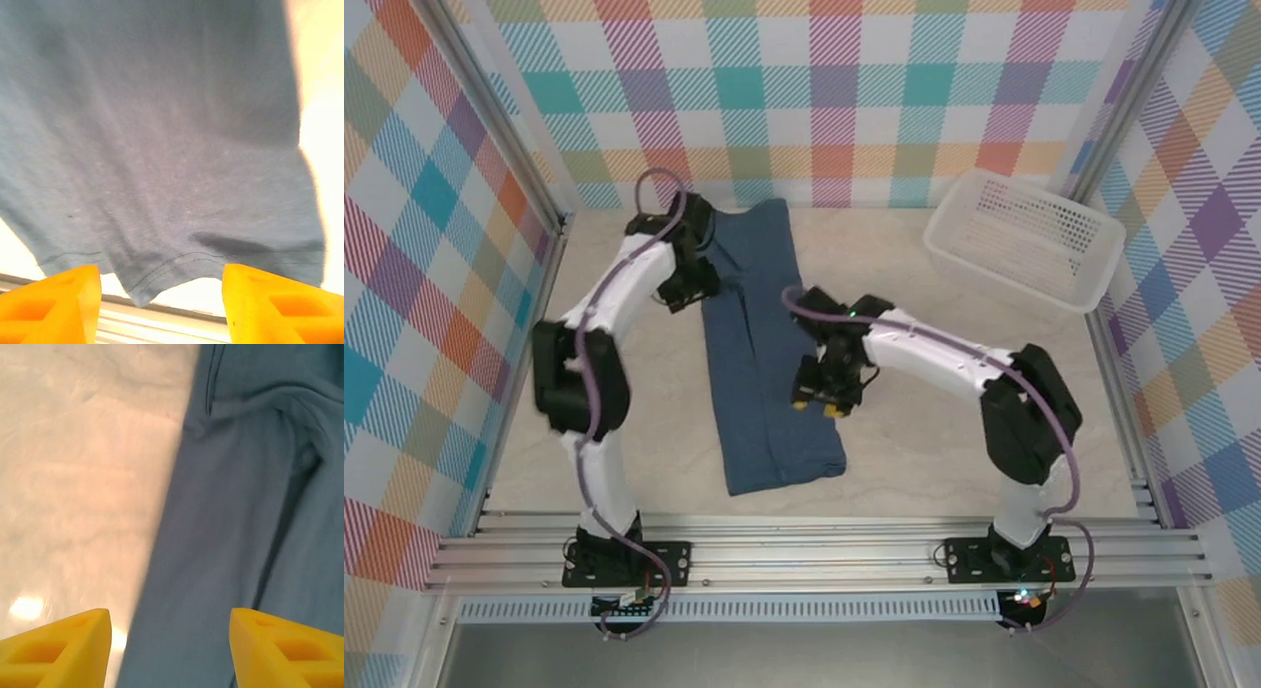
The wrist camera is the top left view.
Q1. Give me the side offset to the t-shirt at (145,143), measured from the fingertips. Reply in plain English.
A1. It's 0.8 cm to the left.

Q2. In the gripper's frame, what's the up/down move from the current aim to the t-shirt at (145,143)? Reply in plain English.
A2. Just 2.0 cm up.

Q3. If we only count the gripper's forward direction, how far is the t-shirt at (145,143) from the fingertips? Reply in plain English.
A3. 7.5 cm more.

